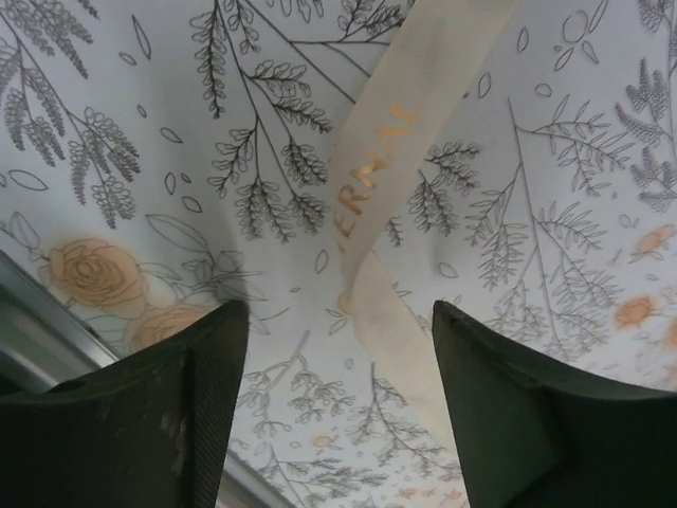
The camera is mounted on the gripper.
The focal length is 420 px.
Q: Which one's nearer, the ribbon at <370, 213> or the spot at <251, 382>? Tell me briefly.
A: That's the ribbon at <370, 213>.
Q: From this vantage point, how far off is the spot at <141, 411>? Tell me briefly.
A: Somewhere near 7.0 cm.
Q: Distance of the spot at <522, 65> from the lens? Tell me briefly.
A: I'd estimate 12.2 cm.
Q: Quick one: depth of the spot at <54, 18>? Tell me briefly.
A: Close to 9.3 cm.
